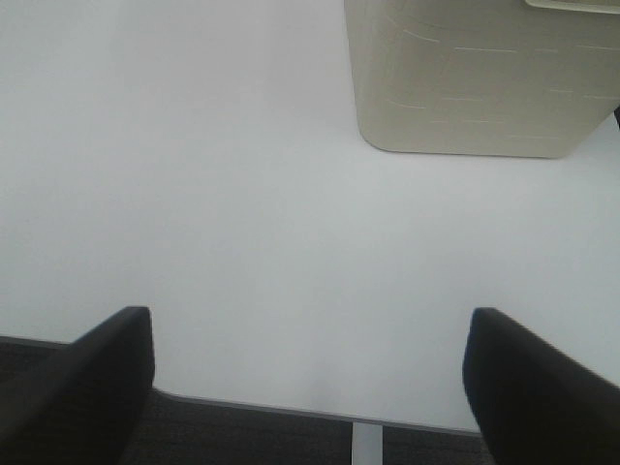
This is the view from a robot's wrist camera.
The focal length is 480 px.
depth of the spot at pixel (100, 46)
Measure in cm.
~51 centimetres.

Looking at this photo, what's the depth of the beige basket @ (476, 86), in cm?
~37 centimetres.

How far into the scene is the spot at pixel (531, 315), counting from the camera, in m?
~0.37 metres.

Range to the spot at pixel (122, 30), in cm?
~53 centimetres.

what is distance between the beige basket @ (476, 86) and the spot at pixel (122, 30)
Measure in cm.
~38 centimetres.

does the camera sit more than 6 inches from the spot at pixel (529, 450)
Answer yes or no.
No.

